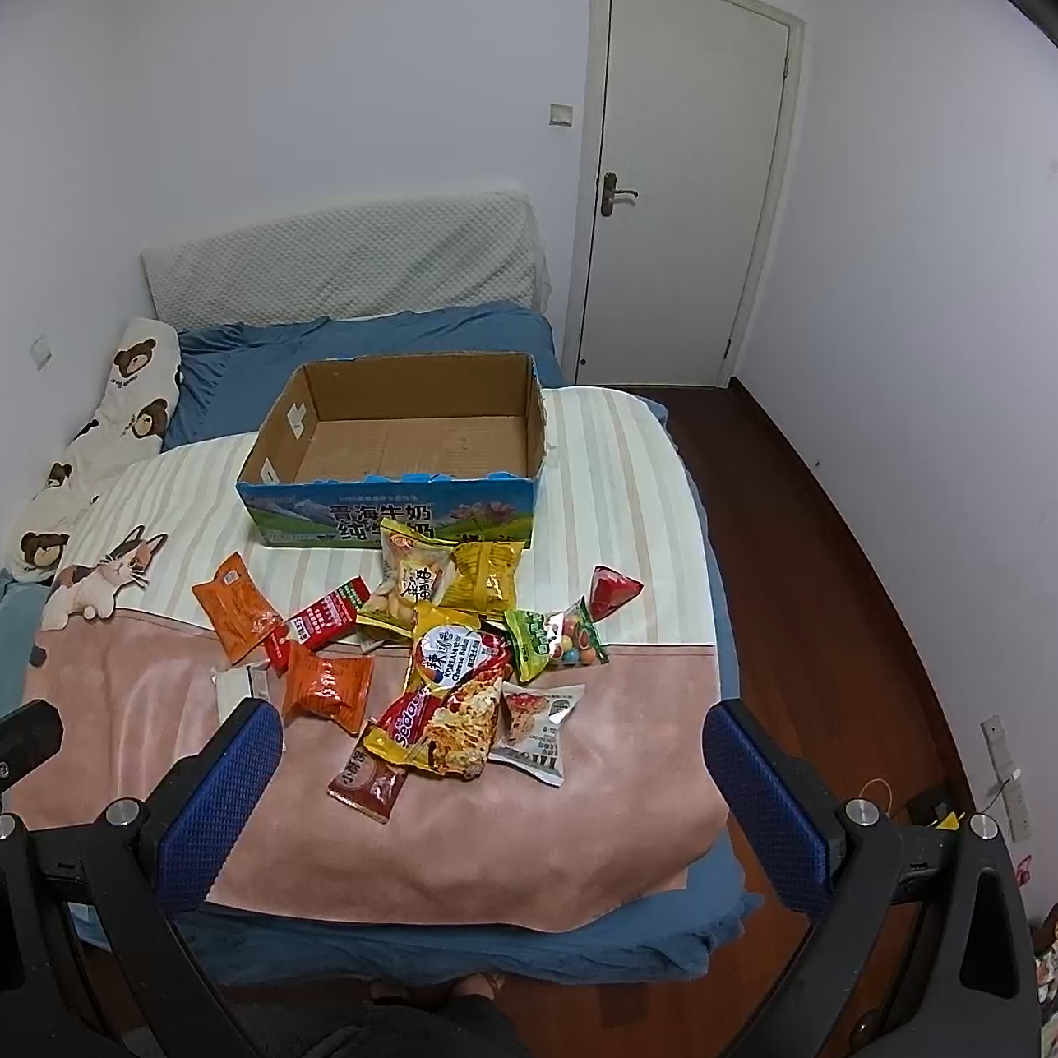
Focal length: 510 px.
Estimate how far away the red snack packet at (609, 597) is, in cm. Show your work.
Physical size ~ 5.8 cm
Edge pixels: (598, 622), (620, 574)
Size in the image = sqrt((620 - 598)**2 + (622 - 574)**2) = 53 px
Distance = focal length * physical size / size in the image = 510 * 5.8 / 53 = 55.8 cm
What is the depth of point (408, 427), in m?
0.713
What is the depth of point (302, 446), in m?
0.671
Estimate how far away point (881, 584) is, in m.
1.479
